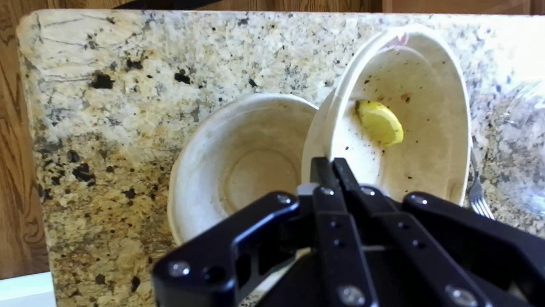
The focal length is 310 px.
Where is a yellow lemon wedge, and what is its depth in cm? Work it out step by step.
Pixel: (381, 124)
Edge pixels: (363, 100), (395, 143)
Span in pixels = √((395 - 363)² + (143 - 100)²) = 54 px
Actual span ≈ 4.3 cm
Depth = focal length · actual span / span in pixels = 310 · 4.3 / 54 = 24.7 cm
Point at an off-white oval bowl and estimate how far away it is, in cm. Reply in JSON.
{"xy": [402, 73], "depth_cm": 23.0}
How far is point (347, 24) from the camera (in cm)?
38.1
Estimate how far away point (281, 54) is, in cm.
36.4
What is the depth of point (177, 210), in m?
0.301
